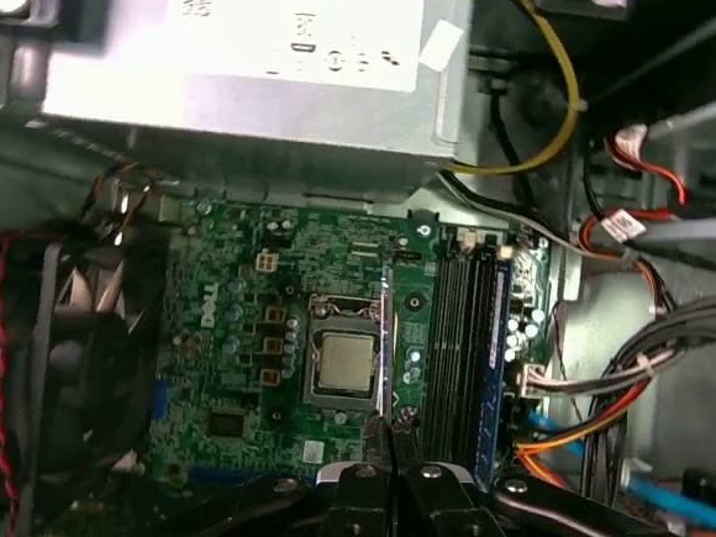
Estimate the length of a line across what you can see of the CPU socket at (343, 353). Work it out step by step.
Actual size ≈ 5.6 cm
Opposite edges: (339, 409), (346, 314)
Size in pixels = √((346 − 339)² + (409 − 314)²) = 95 px
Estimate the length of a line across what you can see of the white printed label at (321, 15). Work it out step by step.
Actual size ≈ 7.9 cm
Opposite edges: (169, 2), (421, 25)
Size in pixels = √((421 − 169)² + (25 − 2)²) = 253 px
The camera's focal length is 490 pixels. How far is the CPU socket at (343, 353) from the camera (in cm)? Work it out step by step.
Depth = focal length × actual size ÷ size in pixels = 490 × 5.6 ÷ 95 = 28.9 cm
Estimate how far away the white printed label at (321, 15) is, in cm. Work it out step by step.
Depth = focal length × actual size ÷ size in pixels = 490 × 7.9 ÷ 253 = 15.3 cm
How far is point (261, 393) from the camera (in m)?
0.291
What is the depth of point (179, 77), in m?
0.151
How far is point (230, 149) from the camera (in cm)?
17.8
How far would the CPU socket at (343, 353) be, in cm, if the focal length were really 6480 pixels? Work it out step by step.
Depth = focal length × actual size ÷ size in pixels = 6480 × 5.6 ÷ 95 = 382.0 cm
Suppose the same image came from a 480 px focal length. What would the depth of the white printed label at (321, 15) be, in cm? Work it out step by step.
Depth = focal length × actual size ÷ size in pixels = 480 × 7.9 ÷ 253 = 15.0 cm
